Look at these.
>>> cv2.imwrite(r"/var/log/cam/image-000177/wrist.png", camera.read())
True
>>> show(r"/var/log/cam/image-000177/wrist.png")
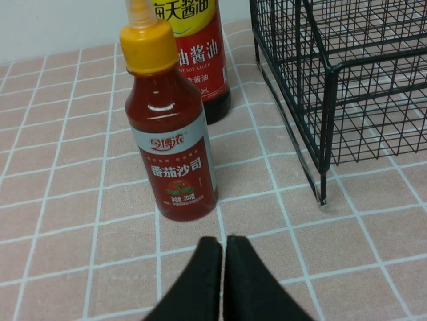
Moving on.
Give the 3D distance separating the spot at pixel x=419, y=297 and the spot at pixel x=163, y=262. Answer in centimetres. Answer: 16.2
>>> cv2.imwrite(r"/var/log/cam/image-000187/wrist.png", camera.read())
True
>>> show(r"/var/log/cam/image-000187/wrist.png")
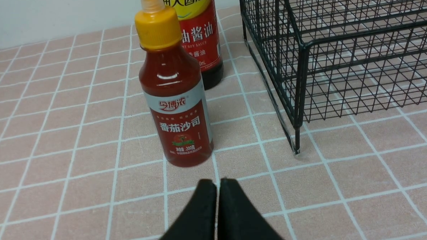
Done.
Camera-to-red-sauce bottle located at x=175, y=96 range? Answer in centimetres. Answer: 25.1
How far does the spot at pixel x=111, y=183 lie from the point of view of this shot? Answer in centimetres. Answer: 30.2
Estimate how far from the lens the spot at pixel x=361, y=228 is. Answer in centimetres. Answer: 24.2
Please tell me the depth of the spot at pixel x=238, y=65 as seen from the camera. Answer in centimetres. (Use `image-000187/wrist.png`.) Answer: 42.7
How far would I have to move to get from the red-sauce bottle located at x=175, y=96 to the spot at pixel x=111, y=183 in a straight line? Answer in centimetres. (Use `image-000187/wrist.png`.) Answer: 11.5
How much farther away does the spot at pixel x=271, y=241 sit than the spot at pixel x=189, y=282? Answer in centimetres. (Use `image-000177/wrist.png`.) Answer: 19.4
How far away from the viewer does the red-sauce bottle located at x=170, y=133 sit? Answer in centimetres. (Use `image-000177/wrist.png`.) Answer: 25.0
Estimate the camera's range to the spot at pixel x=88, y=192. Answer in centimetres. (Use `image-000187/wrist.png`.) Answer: 29.8
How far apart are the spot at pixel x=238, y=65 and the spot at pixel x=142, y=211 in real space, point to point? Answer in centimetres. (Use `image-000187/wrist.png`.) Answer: 23.3
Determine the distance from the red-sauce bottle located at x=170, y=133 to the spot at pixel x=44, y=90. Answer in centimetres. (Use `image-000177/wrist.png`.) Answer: 30.5
